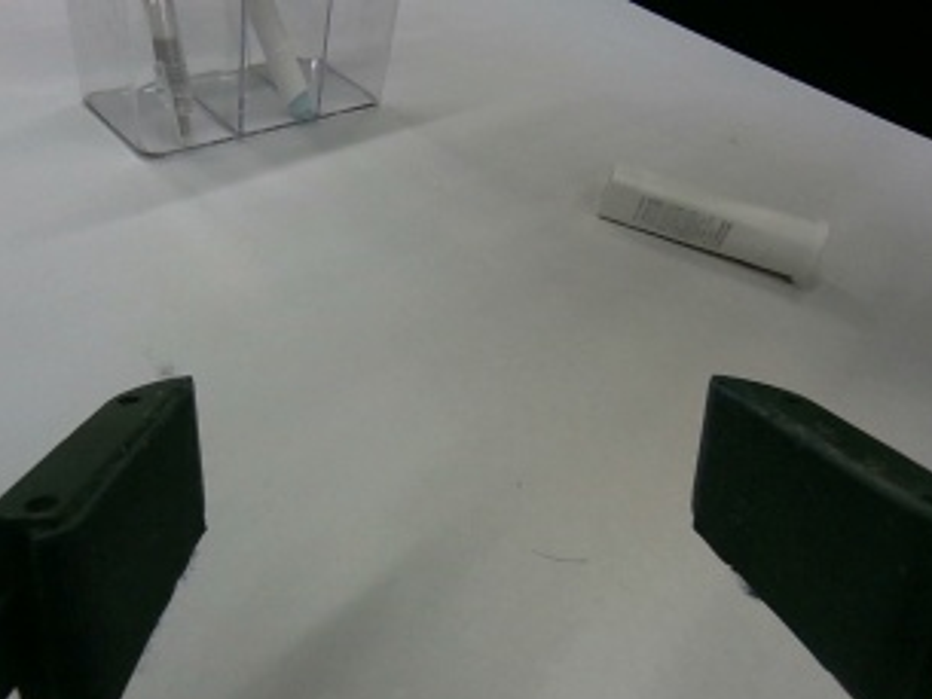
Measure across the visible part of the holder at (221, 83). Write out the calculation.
Physical size: about 13.2 cm
Edge pixels: (80, 79), (383, 79)
Apparent size = 383 - 80 = 303 px
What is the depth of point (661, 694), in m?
0.15
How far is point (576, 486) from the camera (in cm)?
18.6
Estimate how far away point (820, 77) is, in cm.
55.6
